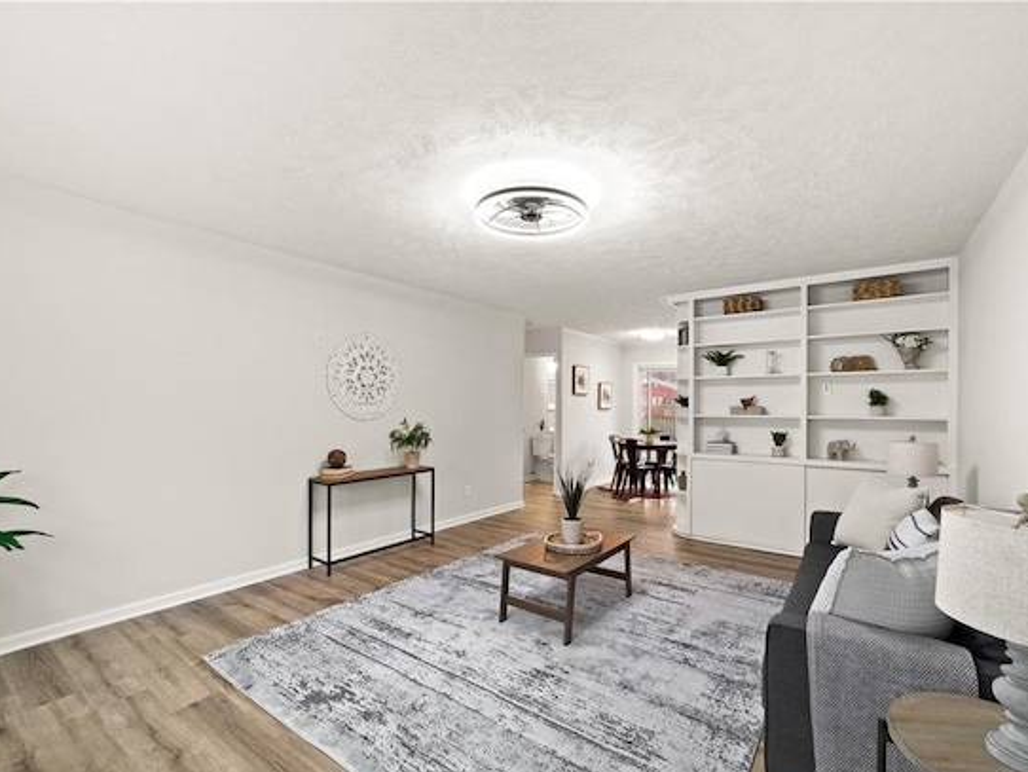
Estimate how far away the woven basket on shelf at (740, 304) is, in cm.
488.3
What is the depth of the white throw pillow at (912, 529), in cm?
218.0
